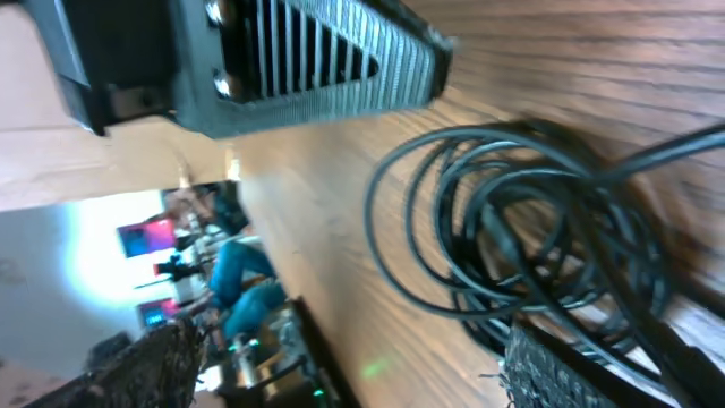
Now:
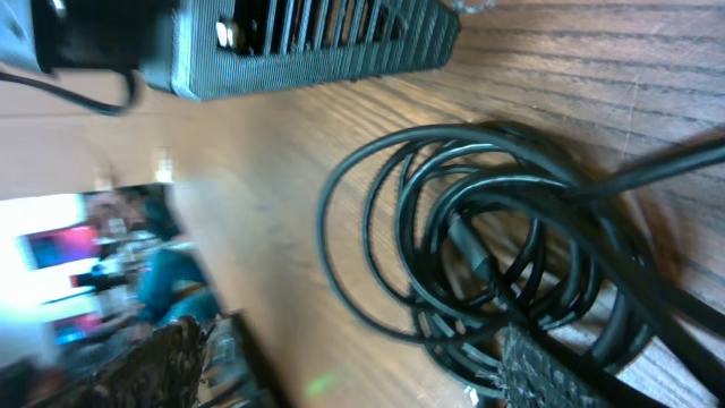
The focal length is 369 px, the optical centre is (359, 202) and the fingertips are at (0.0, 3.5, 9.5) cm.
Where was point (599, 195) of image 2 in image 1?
[606, 183]
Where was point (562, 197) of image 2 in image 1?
[572, 187]
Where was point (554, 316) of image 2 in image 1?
[574, 296]
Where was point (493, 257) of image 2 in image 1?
[520, 243]
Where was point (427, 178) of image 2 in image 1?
[463, 172]
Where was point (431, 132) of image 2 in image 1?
[460, 131]
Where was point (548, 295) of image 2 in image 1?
[571, 276]
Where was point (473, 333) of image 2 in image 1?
[504, 310]
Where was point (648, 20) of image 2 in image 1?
[658, 26]
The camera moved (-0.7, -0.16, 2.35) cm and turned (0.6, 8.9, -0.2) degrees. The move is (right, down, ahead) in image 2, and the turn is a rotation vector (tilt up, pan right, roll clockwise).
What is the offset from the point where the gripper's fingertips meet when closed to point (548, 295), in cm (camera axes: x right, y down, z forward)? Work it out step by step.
Match in image 1: (571, 276)
Lens distortion: small
Corrected for the turn = (571, 276) rotated by (-0.6, -8.9, 0.2) degrees = (501, 275)
Parallax in x = 501 − 548 = -47 px
Pixels from centre = 501 − 359 = 142 px
Depth = (focal length × move right − pixels from centre × move ahead) / parallax = (369 × (-0.7) − 142 × 2.35) / (-47) = (-258.3 − 333.7) / (-47) = -592 / (-47) = 12.6 cm
Right of the camera = (x − centre x) × depth / focal length = (548 − 359) × 12.6 / 369 = 6.5 cm
Down from the camera = (y − centre y) × depth / focal length = (295 − 202) × 12.6 / 369 = 3.2 cm
From the fingertips = (right, down, depth) − fingertips = (6.5, 3.2, 12.6) − (0.0, 3.5, 9.5) = (6.5, -0.3, 3.1) cm
Between the fingers? no
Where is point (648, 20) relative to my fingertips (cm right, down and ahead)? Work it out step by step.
Match in image 1: (658, 26)
Lens distortion: small
Corrected for the turn = (658, 26) rotated by (-0.6, -8.9, 0.2) degrees = (573, 49)
Parallax in x = 573 − 648 = -75 px
Pixels from centre = 573 − 359 = 214 px
Depth = (focal length × move right − pixels from centre × move ahead) / parallax = (369 × (-0.7) − 214 × 2.35) / (-75) = (-258.3 − 502.9) / (-75) = -761.2 / (-75) = 10.1 cm
Right of the camera = (x − centre x) × depth / focal length = (648 − 359) × 10.1 / 369 = 7.9 cm
Down from the camera = (y − centre y) × depth / focal length = (20 − 202) × 10.1 / 369 = -5.0 cm
From the fingertips = (right, down, depth) − fingertips = (7.9, -5.0, 10.1) − (0.0, 3.5, 9.5) = (7.9, -8.5, 0.6) cm
Between the fingers? no
